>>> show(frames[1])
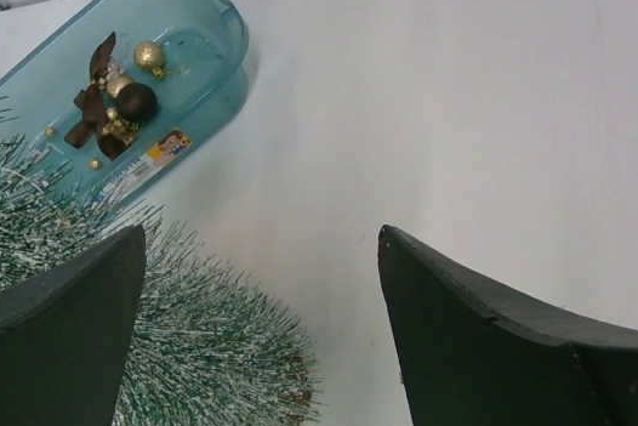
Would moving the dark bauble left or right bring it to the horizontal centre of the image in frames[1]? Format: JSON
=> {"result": "right"}
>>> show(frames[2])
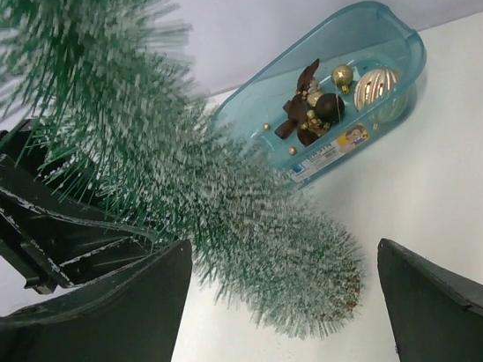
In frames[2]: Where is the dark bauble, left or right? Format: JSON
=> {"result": "right"}
